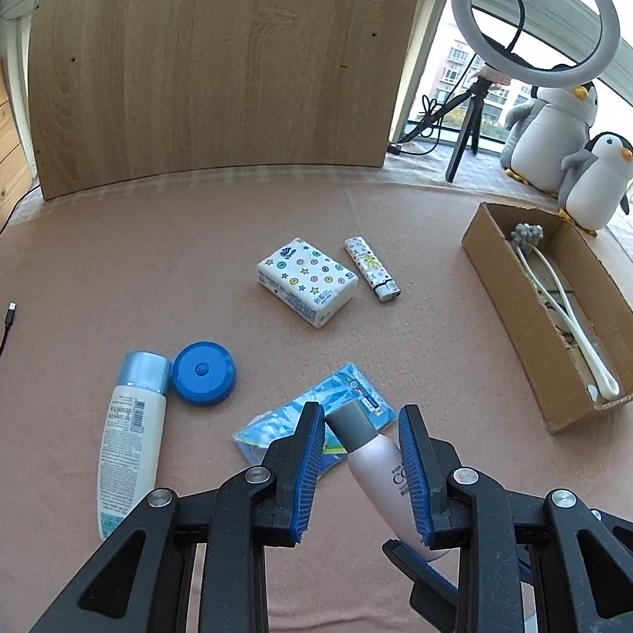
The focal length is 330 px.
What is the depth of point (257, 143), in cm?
38.9
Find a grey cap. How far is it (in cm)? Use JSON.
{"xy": [348, 422], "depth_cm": 12.0}
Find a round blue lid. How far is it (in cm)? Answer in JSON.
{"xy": [203, 372], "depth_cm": 22.3}
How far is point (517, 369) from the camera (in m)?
0.30
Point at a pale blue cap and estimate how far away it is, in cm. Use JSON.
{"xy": [143, 369], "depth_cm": 19.6}
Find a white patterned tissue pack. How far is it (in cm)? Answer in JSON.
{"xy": [298, 272], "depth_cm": 27.3}
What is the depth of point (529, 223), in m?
0.38
